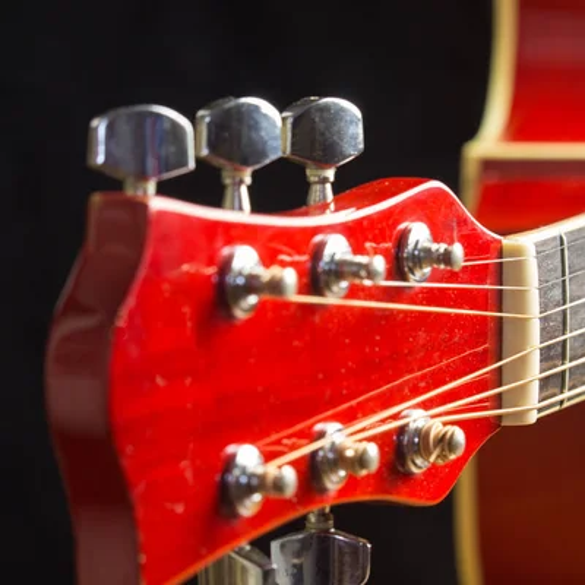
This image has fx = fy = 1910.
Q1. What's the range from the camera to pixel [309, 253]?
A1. about 47.1cm

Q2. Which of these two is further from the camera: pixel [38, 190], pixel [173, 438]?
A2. pixel [38, 190]

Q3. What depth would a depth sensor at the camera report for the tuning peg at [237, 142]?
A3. about 46.2cm

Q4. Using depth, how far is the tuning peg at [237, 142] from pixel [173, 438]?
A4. about 7.3cm

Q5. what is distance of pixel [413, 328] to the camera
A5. about 50.6cm

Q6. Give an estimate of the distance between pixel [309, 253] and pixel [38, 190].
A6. about 25.9cm

